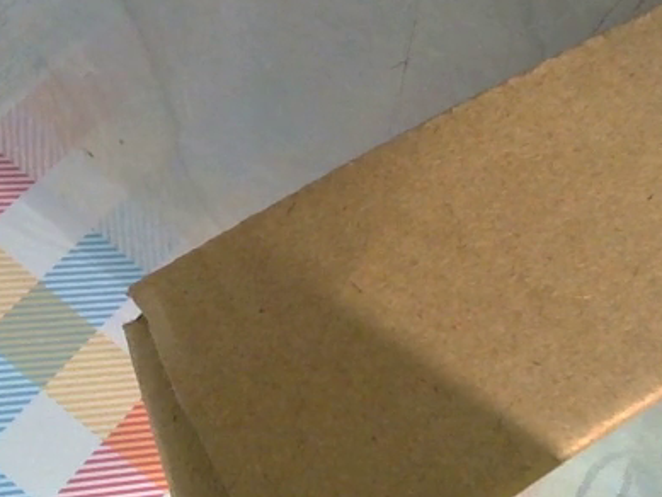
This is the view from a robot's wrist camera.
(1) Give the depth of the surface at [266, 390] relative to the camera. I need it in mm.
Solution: 80 mm from the camera.
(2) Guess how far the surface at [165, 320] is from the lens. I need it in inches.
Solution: About 3.5 in.
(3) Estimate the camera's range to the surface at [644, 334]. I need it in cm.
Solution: I'd estimate 8.0 cm.
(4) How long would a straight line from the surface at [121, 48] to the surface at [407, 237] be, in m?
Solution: Straight line: 0.291 m.
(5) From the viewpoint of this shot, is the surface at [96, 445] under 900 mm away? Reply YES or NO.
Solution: YES.
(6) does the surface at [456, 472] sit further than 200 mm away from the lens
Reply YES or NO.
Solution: NO.
